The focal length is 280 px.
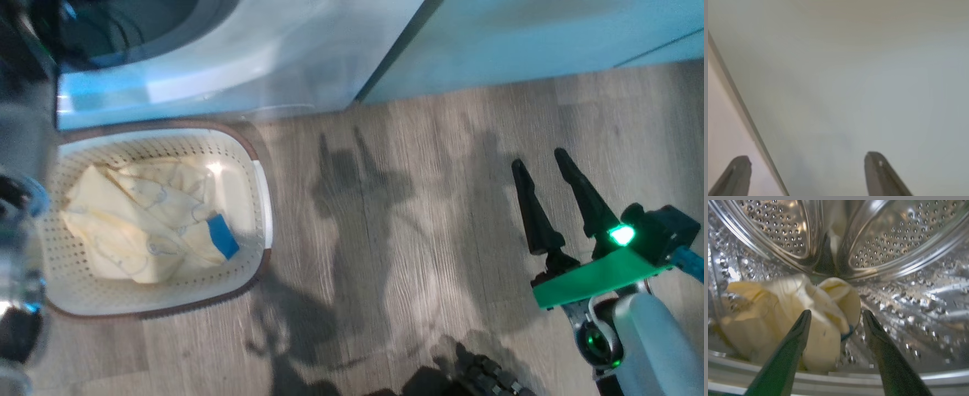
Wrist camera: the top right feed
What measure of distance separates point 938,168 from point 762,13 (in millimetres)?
251

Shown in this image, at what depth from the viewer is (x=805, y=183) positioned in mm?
342

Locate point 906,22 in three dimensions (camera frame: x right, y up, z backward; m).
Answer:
(0.044, 0.048, -0.190)

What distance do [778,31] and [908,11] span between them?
8.7 cm

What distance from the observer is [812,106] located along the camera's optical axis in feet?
0.807

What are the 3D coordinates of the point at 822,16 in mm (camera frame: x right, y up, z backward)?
(-11, 53, -186)

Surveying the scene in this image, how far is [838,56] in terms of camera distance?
209 millimetres

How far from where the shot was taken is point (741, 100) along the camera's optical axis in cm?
25.1

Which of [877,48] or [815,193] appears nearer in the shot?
[877,48]

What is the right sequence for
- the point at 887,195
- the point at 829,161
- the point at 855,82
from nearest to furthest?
the point at 887,195 < the point at 855,82 < the point at 829,161

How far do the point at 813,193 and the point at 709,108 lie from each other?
0.189 meters

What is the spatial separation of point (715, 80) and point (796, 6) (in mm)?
99

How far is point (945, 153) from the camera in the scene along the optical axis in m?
0.296

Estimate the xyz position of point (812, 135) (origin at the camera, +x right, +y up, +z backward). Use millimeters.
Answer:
(-26, -39, -275)

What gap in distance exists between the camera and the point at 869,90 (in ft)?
0.762

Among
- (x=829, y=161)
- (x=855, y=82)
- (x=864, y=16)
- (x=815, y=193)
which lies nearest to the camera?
(x=864, y=16)

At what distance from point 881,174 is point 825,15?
0.129 metres

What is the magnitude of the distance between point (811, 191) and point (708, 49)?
23.2 centimetres

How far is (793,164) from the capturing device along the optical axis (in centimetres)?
31.4

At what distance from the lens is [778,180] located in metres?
0.357

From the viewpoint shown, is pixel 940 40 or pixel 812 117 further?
pixel 812 117

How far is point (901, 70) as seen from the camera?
0.217 metres

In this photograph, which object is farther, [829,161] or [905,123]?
[829,161]
